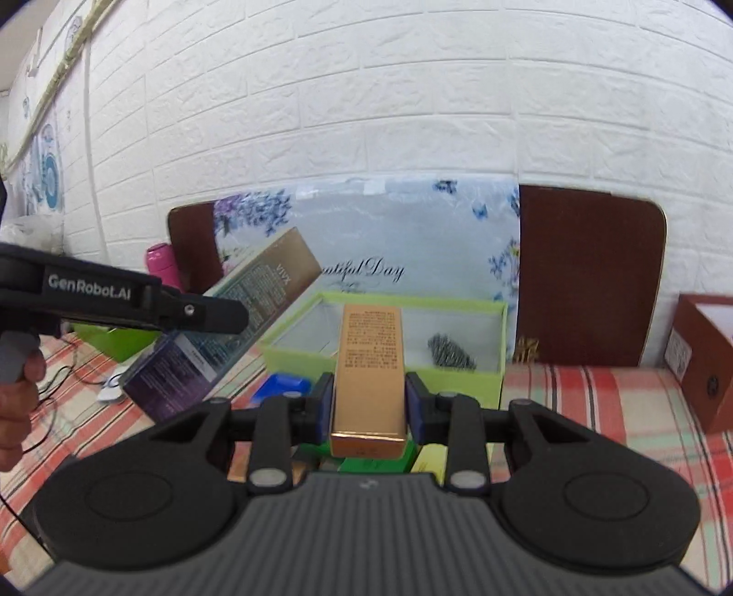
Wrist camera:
Prompt: Tell me the distance from the camera to point (191, 72). (Unit: centimetres) Digits only.
Response: 48.0

Prompt: Which is closer: point (331, 369), point (386, 372)?
Response: point (386, 372)

Prompt: depth of point (298, 577)
(Unit: centimetres) Digits only.
Response: 3.4

